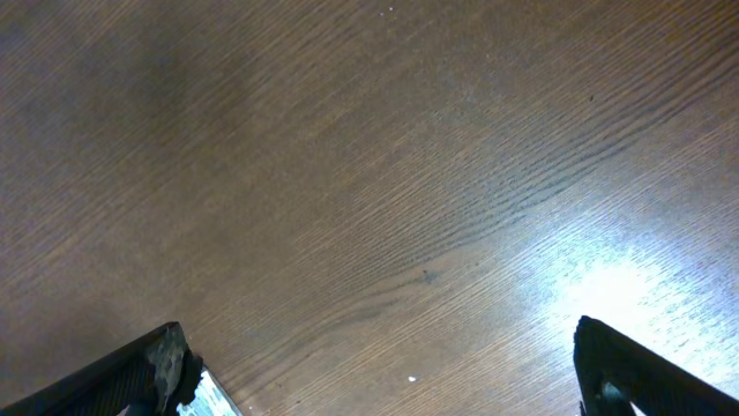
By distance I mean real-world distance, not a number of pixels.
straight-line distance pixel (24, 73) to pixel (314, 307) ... 26.6 centimetres
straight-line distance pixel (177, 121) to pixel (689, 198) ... 36.7 centimetres
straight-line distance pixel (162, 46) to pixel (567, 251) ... 32.1 centimetres
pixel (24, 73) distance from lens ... 26.3 centimetres
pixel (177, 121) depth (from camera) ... 26.5 centimetres
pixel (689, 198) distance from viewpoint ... 26.2 centimetres
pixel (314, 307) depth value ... 28.5 centimetres
